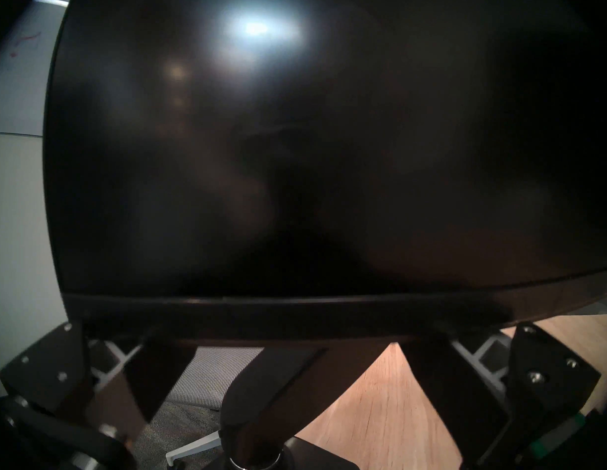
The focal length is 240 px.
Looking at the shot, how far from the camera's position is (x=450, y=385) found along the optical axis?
6.3cm

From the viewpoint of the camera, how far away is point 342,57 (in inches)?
1.59

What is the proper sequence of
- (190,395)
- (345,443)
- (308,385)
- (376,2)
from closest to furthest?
1. (376,2)
2. (308,385)
3. (345,443)
4. (190,395)

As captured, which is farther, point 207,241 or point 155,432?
point 155,432

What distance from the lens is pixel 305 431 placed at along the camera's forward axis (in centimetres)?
22.0

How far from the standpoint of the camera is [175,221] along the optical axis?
0.051 meters

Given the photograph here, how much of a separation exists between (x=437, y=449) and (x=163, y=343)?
0.278 metres

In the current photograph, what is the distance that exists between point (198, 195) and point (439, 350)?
8.0 cm

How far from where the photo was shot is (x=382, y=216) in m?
0.051

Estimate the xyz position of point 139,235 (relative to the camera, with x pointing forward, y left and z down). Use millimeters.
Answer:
(51, 38, 0)

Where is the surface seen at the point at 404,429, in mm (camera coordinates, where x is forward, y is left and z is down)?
(222, -106, 205)

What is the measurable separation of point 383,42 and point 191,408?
1.458 m

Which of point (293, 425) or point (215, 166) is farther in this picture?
point (293, 425)

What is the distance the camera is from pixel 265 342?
6.0 cm

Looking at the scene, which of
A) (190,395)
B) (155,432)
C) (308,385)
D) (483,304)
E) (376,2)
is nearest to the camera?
(376,2)

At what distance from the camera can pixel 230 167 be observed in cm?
4.7

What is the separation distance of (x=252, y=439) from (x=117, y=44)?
0.611 feet

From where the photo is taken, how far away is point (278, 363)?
0.150 meters

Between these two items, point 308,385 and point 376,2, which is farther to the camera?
point 308,385

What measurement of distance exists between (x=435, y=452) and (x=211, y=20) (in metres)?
0.323

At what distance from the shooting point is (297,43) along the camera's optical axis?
0.039m

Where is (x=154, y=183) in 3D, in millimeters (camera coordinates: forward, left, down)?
(47, 31, -11)

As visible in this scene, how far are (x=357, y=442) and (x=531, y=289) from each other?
0.792ft
